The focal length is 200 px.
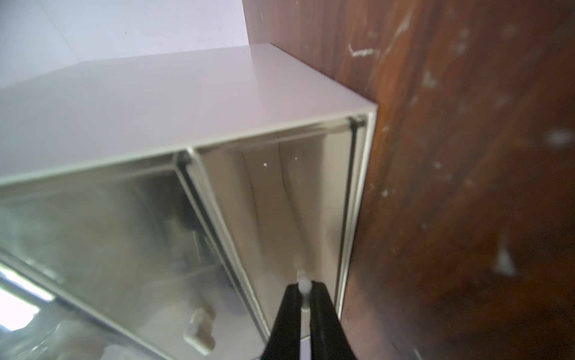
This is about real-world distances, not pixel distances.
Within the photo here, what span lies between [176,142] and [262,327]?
137 mm

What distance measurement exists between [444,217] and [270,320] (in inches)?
5.17

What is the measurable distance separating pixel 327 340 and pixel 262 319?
9.6cm

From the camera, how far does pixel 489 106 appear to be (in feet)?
0.12

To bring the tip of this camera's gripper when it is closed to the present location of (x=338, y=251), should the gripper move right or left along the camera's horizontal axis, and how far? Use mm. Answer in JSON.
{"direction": "right", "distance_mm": 22}

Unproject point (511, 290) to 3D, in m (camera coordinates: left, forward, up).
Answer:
(-0.041, 0.038, -0.020)

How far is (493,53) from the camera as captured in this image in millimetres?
34

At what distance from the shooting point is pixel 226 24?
0.38 meters

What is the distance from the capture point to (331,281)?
0.435 feet

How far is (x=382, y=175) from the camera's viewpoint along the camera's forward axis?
6.9 cm

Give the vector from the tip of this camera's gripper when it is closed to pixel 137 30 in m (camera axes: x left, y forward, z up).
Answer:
(0.279, 0.253, 0.295)

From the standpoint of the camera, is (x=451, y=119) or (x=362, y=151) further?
(x=362, y=151)

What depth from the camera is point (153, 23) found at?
1.141 feet

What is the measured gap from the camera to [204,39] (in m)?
0.38

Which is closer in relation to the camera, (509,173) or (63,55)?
(509,173)

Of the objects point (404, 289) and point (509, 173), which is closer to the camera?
point (509, 173)

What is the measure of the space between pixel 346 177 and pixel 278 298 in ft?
0.29

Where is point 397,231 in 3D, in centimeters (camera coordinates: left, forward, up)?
(-3.4, 6.8, -1.6)

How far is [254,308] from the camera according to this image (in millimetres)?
122

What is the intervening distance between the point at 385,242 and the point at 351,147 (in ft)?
0.12

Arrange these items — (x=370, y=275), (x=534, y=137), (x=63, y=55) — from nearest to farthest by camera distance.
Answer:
(x=534, y=137) → (x=370, y=275) → (x=63, y=55)

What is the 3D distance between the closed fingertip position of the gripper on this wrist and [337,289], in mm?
55

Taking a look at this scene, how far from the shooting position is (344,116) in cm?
6.2

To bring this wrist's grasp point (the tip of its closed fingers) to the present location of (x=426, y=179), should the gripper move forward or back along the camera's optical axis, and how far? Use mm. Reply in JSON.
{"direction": "back", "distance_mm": 44}

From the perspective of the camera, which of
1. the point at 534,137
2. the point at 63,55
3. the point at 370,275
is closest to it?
the point at 534,137

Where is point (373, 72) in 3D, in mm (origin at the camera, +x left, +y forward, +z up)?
(-23, 60, 30)

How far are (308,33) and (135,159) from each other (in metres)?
0.09
